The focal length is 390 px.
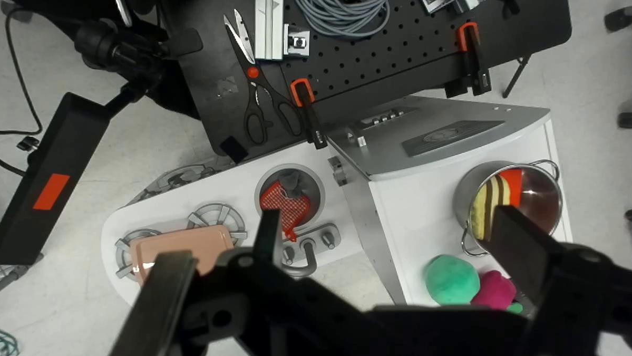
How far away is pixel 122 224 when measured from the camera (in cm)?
88.0

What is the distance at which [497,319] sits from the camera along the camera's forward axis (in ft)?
0.302

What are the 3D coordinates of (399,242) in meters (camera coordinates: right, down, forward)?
(0.115, 0.090, 0.534)

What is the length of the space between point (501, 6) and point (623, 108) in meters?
1.237

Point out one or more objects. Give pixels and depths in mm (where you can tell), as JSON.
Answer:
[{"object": "pot", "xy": [462, 192], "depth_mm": 514}, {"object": "plushy", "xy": [490, 203]}, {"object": "black table", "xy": [371, 70], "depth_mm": 602}]

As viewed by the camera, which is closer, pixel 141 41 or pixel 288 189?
pixel 141 41

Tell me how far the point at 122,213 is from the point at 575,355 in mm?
945

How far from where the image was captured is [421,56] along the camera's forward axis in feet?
1.981

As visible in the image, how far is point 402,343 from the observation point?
74mm

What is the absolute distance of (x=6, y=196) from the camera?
1284 mm

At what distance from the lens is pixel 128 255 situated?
0.885 m

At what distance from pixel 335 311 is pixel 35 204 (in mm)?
353

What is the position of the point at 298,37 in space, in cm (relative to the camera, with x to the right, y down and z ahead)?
(-2.6, -20.6, 56.7)

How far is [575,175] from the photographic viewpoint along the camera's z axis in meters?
1.517

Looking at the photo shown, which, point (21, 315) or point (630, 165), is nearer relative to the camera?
point (21, 315)

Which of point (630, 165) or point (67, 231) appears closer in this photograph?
point (67, 231)

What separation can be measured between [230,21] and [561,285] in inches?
22.38

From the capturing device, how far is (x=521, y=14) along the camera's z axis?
1.982 ft
